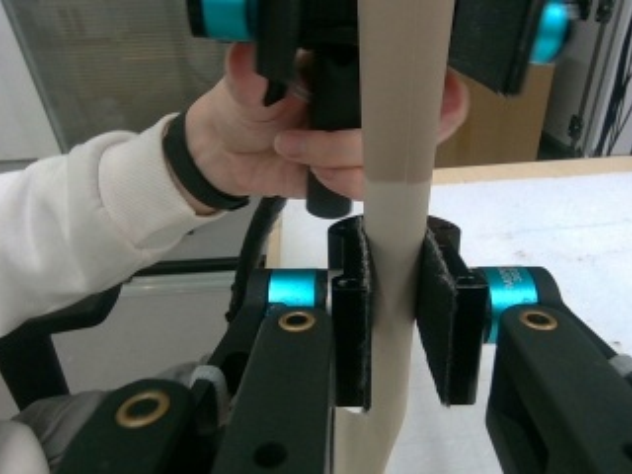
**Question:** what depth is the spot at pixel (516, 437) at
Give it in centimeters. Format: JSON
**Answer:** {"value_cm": 6.4}

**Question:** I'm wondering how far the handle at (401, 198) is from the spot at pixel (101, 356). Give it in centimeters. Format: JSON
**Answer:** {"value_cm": 132.4}

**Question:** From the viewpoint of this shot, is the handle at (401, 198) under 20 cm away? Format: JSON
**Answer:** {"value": true}

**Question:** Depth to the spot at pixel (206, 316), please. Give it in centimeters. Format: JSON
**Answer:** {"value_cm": 133.5}

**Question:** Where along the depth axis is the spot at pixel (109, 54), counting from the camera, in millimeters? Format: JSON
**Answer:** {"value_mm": 2344}

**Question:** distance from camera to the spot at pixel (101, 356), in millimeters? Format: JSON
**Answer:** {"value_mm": 1215}

